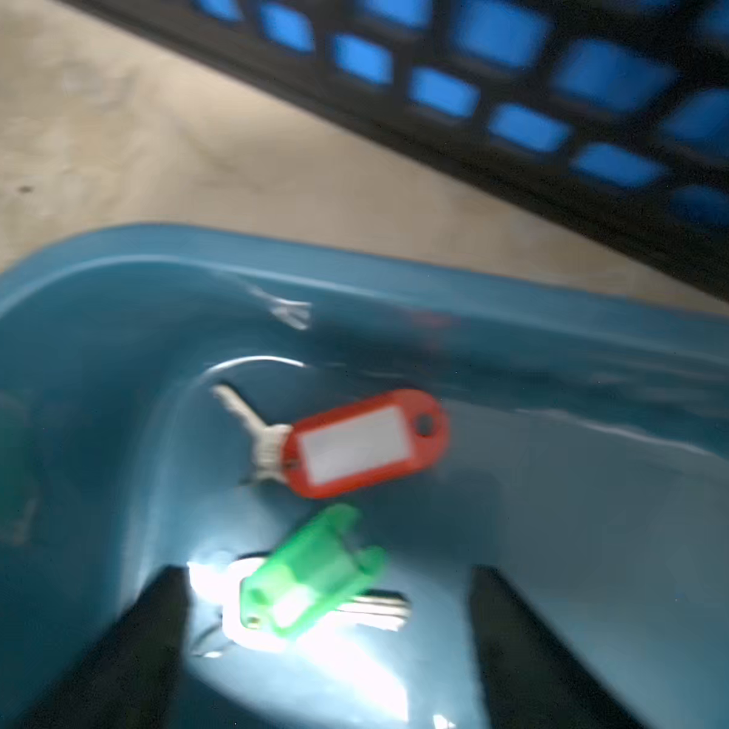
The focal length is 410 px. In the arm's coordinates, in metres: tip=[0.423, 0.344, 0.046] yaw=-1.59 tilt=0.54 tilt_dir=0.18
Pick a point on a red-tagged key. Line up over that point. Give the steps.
Red-tagged key: pixel (381, 438)
Going straight down, the gripper lands at: (339, 553)
Offset right in the picture: about 0.011 m
Offset up in the picture: about 0.031 m
Picture right, in the arm's axes = (cos(yaw), sin(yaw)) = (cos(-1.59), sin(-1.59)) = (-0.019, -1.000)
Picture up, in the arm's axes = (-sin(yaw), cos(yaw)) = (1.000, -0.019)
Move = offset right * picture right + offset up * picture up = 0.011 * (-0.019, -1.000) + 0.031 * (1.000, -0.019) = (0.031, -0.012) m
New position = tip + move = (0.423, 0.344) + (0.031, -0.012) = (0.454, 0.332) m
Length of the move = sqrt(0.031^2 + (-0.012)^2) = 0.033 m
Lined up to begin with (within 0.02 m)? 0.033 >= 0.02, so no
